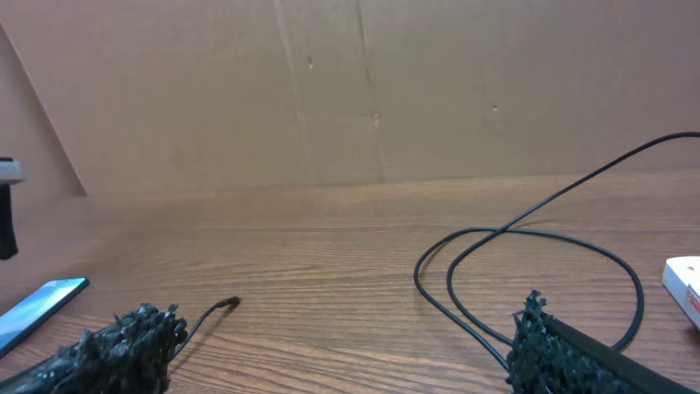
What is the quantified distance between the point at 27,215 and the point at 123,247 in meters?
0.497

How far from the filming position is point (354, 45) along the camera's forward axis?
573 mm

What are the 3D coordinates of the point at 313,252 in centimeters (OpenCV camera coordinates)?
(-4.6, 7.8, 48.7)

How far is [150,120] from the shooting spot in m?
0.765

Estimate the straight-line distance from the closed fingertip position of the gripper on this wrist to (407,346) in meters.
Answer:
0.249

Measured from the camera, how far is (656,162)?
51.3cm

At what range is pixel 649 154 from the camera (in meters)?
0.512

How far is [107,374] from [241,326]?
33.4 cm

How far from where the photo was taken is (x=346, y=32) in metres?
0.568

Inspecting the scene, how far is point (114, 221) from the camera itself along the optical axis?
2.427 feet

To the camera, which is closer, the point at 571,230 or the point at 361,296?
the point at 361,296

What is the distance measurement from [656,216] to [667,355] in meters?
0.218

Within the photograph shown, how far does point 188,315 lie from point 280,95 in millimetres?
406

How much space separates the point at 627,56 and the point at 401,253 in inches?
15.87

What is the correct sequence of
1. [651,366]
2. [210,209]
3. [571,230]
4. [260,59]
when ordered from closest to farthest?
[651,366] < [571,230] < [260,59] < [210,209]

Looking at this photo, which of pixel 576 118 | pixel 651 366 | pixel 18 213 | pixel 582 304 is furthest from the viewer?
pixel 18 213

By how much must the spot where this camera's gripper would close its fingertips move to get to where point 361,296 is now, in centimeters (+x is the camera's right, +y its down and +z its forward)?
(1.6, 7.5, 29.2)

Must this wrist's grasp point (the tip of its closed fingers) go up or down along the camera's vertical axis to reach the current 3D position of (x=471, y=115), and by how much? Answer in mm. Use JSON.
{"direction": "up", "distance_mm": 162}

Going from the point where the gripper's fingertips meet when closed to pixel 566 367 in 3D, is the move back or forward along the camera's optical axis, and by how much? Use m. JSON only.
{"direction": "back", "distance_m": 0.020}

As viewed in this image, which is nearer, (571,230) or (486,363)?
(486,363)

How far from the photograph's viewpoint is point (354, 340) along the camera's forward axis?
0.333m

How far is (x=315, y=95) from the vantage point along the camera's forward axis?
63.0 cm

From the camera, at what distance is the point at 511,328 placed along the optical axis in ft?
1.022

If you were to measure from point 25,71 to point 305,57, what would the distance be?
70.6 cm

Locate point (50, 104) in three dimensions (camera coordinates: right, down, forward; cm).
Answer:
(-70.4, -21.6, 83.6)

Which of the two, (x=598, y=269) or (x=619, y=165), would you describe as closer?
(x=598, y=269)

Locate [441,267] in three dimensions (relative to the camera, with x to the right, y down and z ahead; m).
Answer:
(0.108, 0.082, 0.406)
